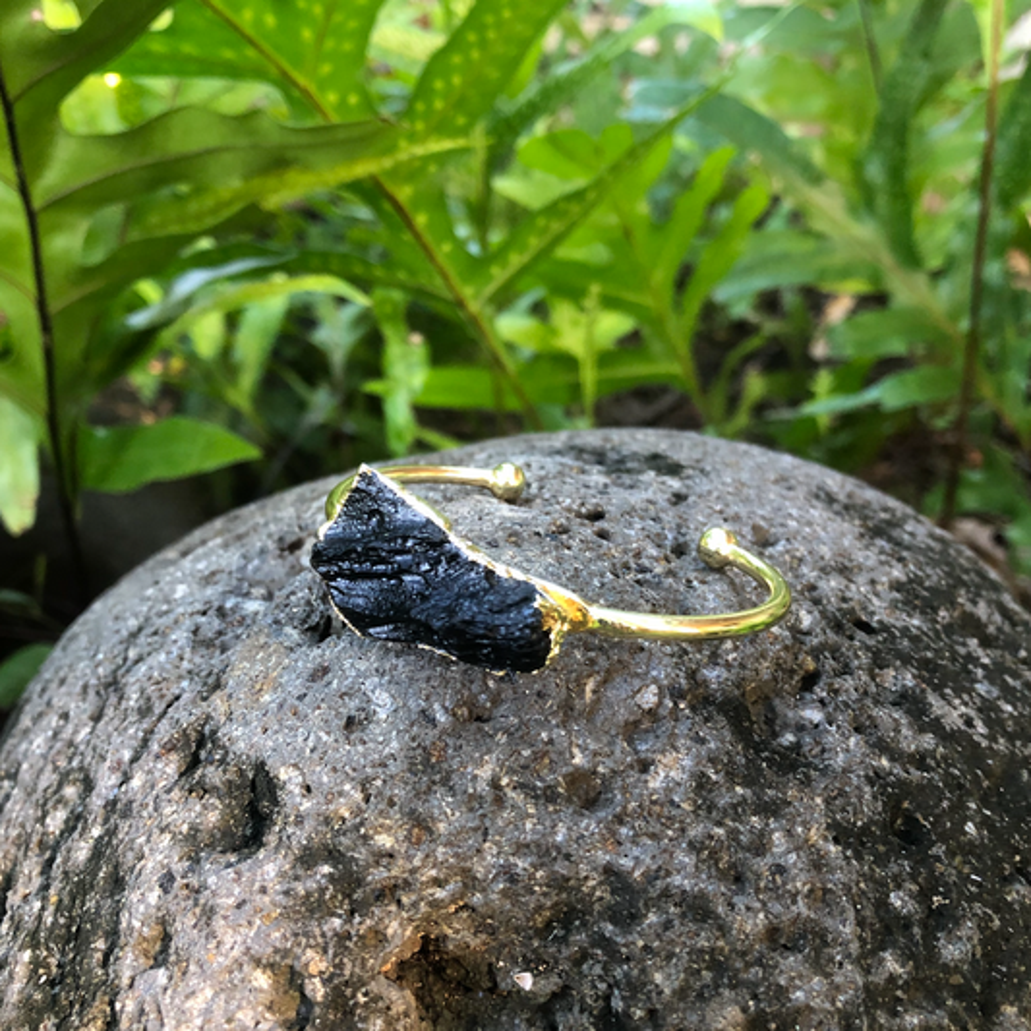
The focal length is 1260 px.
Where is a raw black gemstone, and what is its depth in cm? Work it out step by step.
Position in the image: (424, 583)
Edge pixels: (331, 525), (546, 660)
Apparent size = sqrt((546 - 331)**2 + (660 - 525)**2) = 254 px
True size ~ 3.4 cm
Depth = focal length * true size / apparent size = 1260 * 3.4 / 254 = 16.9 cm
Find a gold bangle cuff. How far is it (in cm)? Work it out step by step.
Position in the image: (556, 606)
Edge pixels: (320, 544), (776, 621)
Apparent size = sqrt((776 - 320)**2 + (621 - 544)**2) = 462 px
True size ~ 6.3 cm
Depth = focal length * true size / apparent size = 1260 * 6.3 / 462 = 17.2 cm
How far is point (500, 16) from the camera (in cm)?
22.9
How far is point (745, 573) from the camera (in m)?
0.182
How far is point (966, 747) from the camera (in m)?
0.170
